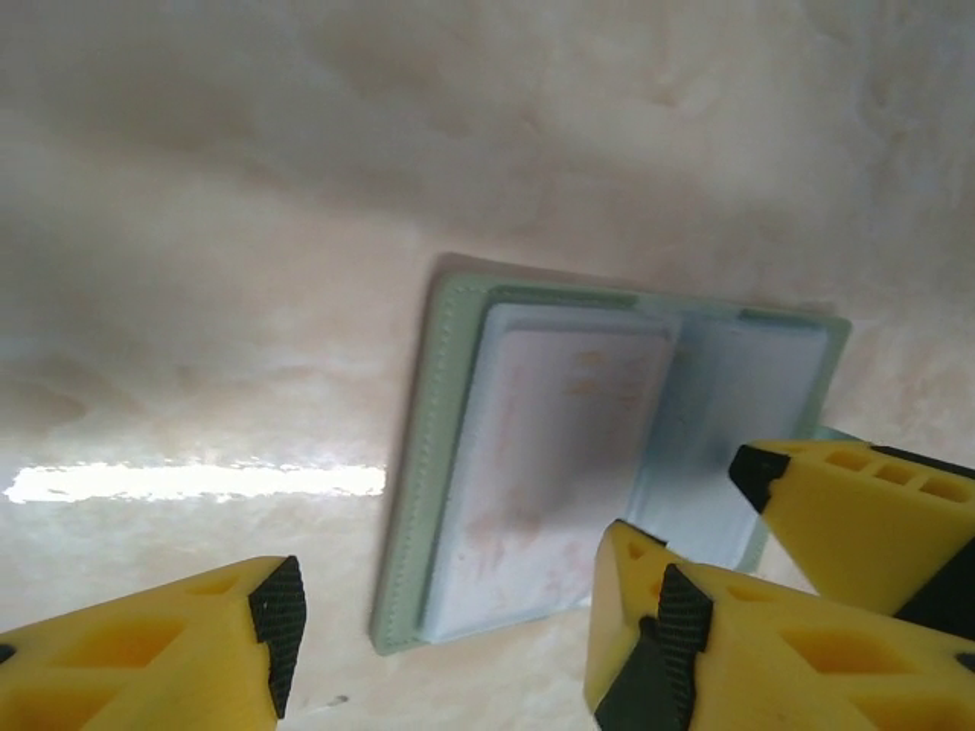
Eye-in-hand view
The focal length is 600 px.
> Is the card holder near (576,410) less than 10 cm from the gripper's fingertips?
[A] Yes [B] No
A
